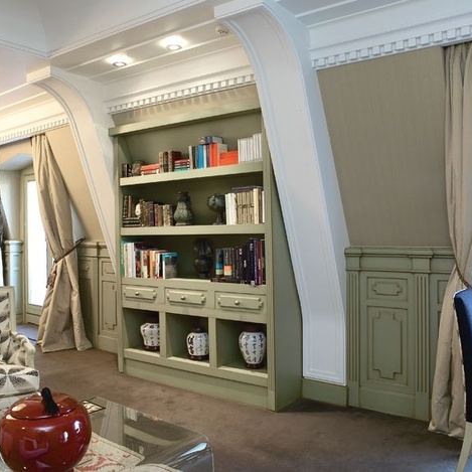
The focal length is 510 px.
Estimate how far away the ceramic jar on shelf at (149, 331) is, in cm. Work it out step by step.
Endpoints: (151, 316), (152, 351)
Actual size ≈ 27.8 cm
Size in pixels = √((152 − 151)² + (351 − 316)²) = 35 px
Distance from the camera = focal length × actual size ÷ size in pixels = 510 × 27.8 ÷ 35 = 405.1 cm
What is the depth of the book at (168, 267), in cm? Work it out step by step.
Endpoints: (169, 252), (169, 278)
Actual size ≈ 20.3 cm
Size in pixels = 278 − 252 = 26 px
Distance from the camera = focal length × actual size ÷ size in pixels = 510 × 20.3 ÷ 26 = 398.2 cm
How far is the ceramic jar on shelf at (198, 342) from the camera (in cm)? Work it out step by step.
Endpoints: (197, 328), (197, 360)
Actual size ≈ 23.9 cm
Size in pixels = 360 − 328 = 32 px
Distance from the camera = focal length × actual size ÷ size in pixels = 510 × 23.9 ÷ 32 = 380.9 cm
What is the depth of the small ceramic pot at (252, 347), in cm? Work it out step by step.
Endpoints: (252, 325), (252, 369)
Actual size ≈ 29.5 cm
Size in pixels = 369 − 325 = 44 px
Distance from the camera = focal length × actual size ÷ size in pixels = 510 × 29.5 ÷ 44 = 341.9 cm
